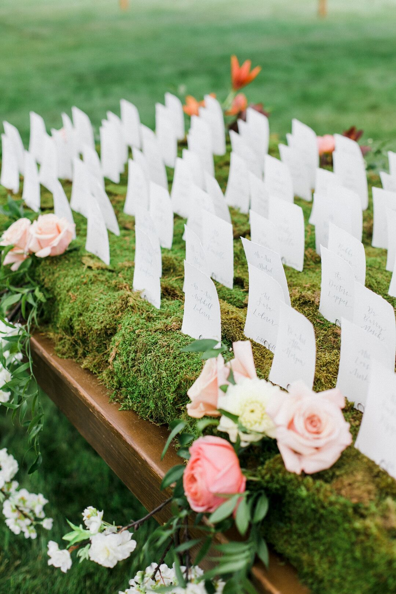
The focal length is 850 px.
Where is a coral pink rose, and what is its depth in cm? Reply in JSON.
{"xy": [309, 428], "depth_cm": 70.2}
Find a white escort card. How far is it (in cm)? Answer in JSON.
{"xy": [357, 362], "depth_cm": 79.7}
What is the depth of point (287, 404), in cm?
71.2
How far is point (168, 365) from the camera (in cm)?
90.0
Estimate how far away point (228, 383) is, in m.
0.754
